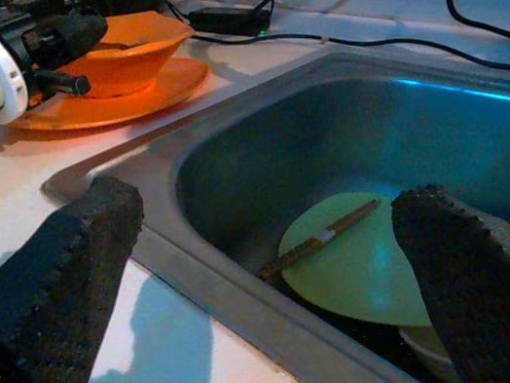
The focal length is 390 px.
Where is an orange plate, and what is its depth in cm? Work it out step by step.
Position in the image: (181, 75)
Edges: (24, 129), (208, 71)
Apparent span = sqrt((208 - 24)**2 + (129 - 71)**2) = 193 px
Actual span ~ 19.1 cm
Depth = focal length * actual span / apparent span = 390 * 19.1 / 193 = 38.6 cm
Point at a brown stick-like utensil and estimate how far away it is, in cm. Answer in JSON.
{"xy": [311, 246], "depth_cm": 41.9}
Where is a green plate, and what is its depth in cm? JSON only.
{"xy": [358, 278], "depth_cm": 39.0}
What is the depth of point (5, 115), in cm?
25.2
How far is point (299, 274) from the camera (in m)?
0.39
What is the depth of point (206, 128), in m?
0.35
